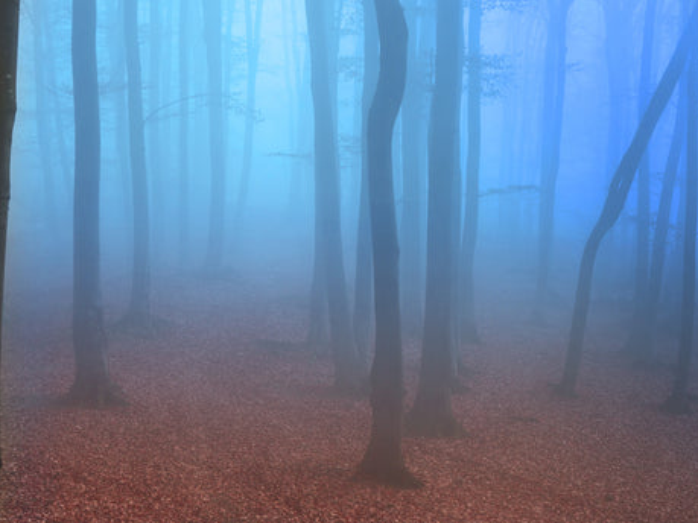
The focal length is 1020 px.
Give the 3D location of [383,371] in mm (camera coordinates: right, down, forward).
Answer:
(433, 1393, 12728)

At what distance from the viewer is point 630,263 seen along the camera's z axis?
3594cm

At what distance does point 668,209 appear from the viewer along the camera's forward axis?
24.5 metres

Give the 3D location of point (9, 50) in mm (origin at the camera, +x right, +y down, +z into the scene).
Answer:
(-1817, -1122, 5441)

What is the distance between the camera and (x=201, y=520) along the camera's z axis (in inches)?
395

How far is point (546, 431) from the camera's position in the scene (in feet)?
56.8

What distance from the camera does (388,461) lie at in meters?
12.7

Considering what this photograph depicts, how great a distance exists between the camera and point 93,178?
52.4ft

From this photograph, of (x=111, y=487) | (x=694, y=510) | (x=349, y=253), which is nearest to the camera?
(x=111, y=487)

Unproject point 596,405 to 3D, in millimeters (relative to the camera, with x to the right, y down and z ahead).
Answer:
(4823, 2822, 19929)

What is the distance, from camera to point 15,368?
57.9 feet

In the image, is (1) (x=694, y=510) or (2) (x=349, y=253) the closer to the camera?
(1) (x=694, y=510)

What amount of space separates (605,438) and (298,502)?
7756mm

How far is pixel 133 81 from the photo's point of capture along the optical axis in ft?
73.1

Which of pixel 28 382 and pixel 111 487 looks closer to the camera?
pixel 111 487

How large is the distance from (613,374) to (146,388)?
36.6ft

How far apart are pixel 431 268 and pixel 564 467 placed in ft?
12.7

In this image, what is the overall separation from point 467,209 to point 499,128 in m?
34.0

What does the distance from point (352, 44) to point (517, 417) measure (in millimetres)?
23755

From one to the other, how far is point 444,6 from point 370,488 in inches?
350

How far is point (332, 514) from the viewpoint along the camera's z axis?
11110 millimetres

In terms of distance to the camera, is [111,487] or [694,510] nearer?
[111,487]

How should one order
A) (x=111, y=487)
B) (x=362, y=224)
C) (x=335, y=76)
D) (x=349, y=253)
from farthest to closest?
(x=349, y=253) → (x=335, y=76) → (x=362, y=224) → (x=111, y=487)
